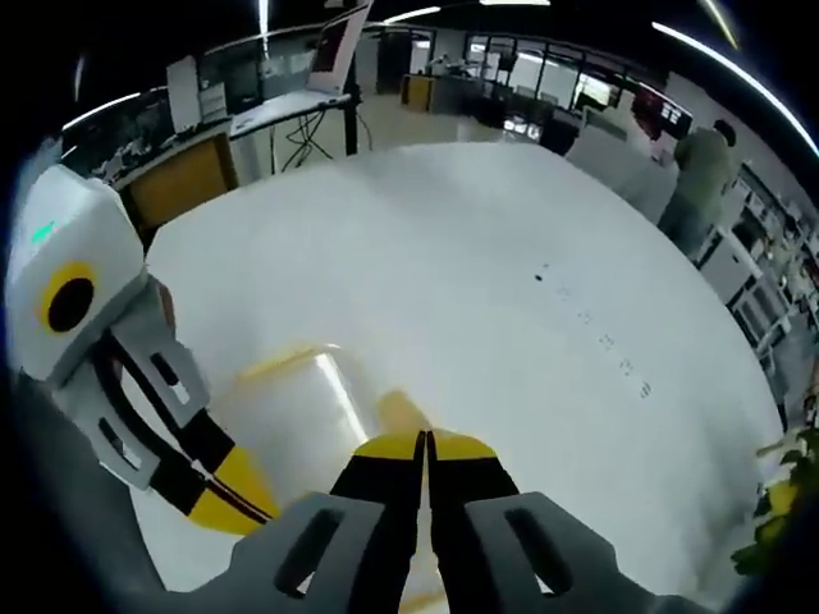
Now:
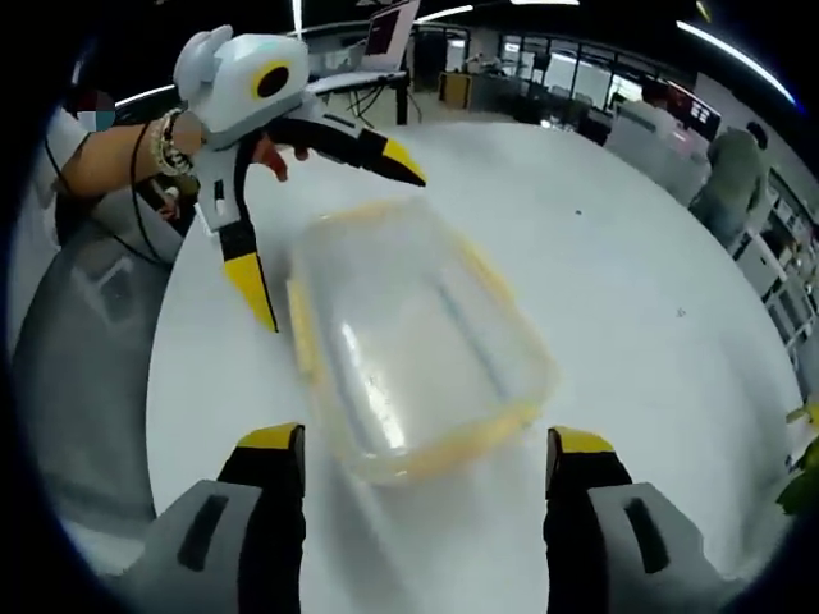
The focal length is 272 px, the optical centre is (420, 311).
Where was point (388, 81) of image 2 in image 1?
[331, 106]
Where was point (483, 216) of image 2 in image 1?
[423, 305]
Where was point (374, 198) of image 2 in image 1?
[303, 283]
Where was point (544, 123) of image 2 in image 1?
[507, 124]
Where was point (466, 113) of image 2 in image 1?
[428, 117]
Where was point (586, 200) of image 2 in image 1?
[550, 252]
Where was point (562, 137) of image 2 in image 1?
[526, 155]
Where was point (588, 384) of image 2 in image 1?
hidden
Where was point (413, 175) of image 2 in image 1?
moved
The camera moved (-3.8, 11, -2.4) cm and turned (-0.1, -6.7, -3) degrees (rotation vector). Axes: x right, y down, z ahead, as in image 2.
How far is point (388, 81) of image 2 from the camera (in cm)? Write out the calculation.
Match in image 1: (331, 106)
Lens distortion: too large to triangulate
Depth ≈ 47.4 cm
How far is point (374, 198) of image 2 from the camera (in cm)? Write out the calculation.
Match in image 1: (303, 283)
Lens distortion: too large to triangulate
Depth ≈ 33.4 cm
